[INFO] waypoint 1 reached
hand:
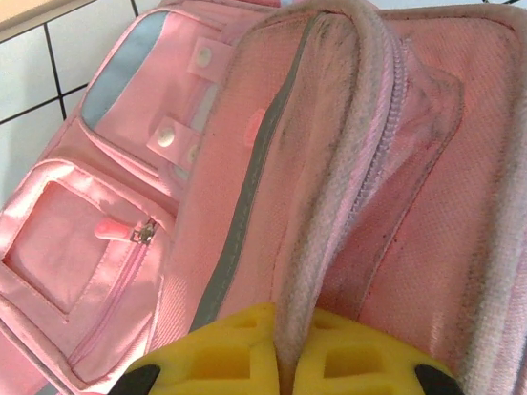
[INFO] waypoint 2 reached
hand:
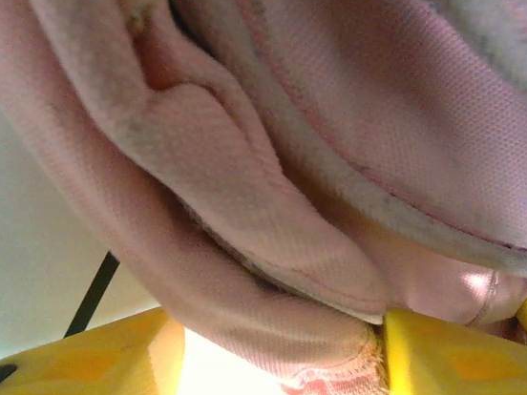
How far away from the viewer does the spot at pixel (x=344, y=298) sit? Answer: ~3.2 in
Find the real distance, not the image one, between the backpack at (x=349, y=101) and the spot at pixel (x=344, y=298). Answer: ~1.6 in
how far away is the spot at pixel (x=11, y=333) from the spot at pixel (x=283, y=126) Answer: ~3.1 in
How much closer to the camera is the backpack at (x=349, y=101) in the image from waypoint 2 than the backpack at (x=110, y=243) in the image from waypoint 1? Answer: 8.3 in
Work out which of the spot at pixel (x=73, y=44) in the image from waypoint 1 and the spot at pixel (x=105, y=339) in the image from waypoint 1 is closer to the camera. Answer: the spot at pixel (x=105, y=339) in the image from waypoint 1
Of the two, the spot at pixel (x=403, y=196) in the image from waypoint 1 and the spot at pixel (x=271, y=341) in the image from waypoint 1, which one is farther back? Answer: the spot at pixel (x=403, y=196) in the image from waypoint 1
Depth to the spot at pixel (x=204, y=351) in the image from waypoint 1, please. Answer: ~2.8 in
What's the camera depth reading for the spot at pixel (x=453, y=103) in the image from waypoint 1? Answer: ~3.8 in
